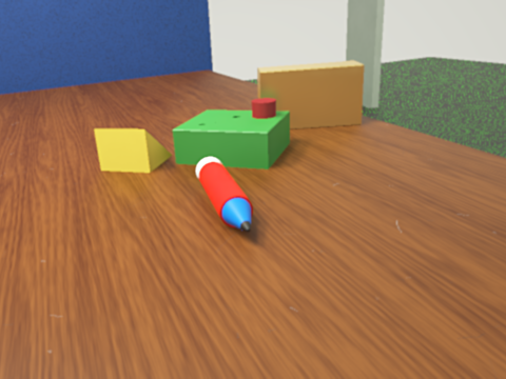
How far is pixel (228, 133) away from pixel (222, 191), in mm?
89mm
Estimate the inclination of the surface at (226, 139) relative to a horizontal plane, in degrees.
90 deg
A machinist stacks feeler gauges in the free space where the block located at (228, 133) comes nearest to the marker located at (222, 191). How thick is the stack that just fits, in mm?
28mm
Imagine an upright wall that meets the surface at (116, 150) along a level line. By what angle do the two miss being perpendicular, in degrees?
90 deg
